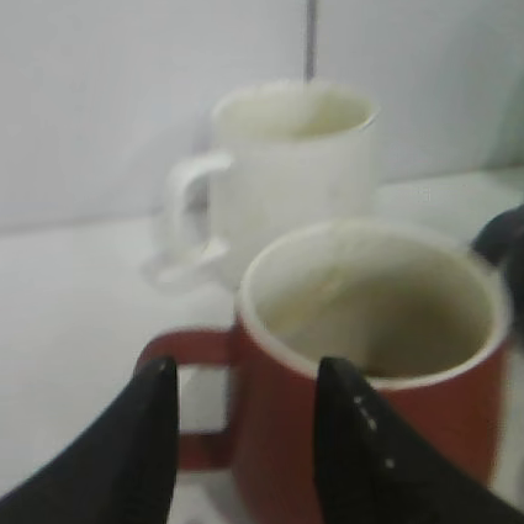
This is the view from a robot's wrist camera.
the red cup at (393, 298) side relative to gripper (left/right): right
